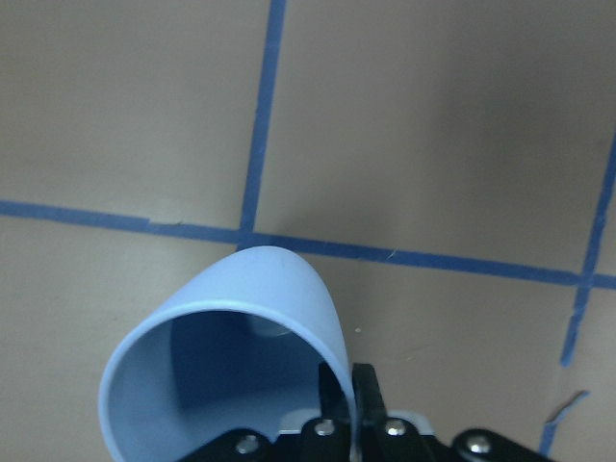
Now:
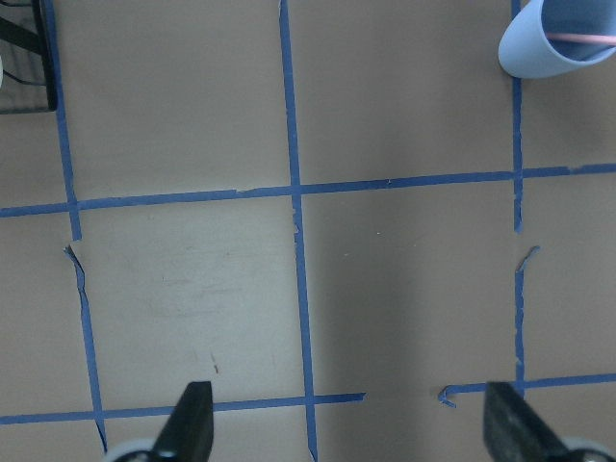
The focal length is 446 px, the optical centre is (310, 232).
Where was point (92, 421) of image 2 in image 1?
out of view
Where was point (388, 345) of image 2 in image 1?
out of view
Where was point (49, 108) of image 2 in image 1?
out of view
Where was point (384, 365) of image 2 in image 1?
out of view
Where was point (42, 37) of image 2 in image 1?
out of view
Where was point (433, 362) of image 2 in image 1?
out of view
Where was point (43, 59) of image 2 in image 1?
out of view
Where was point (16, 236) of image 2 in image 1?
out of view
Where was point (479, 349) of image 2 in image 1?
out of view
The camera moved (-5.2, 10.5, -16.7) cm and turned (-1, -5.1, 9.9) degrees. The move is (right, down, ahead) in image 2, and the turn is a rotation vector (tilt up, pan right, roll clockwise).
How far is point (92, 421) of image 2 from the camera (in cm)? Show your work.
Same point in image 1: out of view, so can't triangulate
Depth by eye ≈ 50.9 cm
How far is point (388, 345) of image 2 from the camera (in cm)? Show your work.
Same point in image 1: out of view, so can't triangulate
Depth by eye ≈ 50.3 cm
